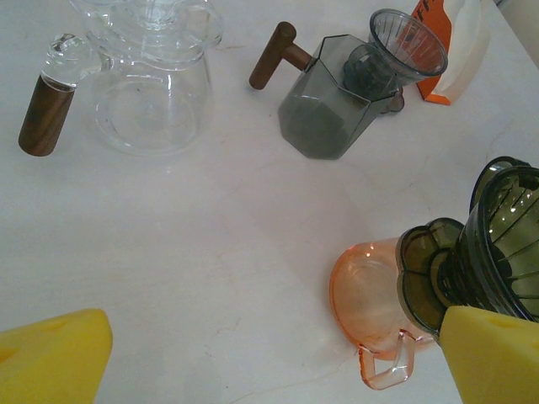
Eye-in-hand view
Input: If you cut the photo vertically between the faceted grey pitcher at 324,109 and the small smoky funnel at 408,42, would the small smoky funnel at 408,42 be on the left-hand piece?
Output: No.
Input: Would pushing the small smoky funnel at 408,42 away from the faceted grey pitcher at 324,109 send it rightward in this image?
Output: Yes.
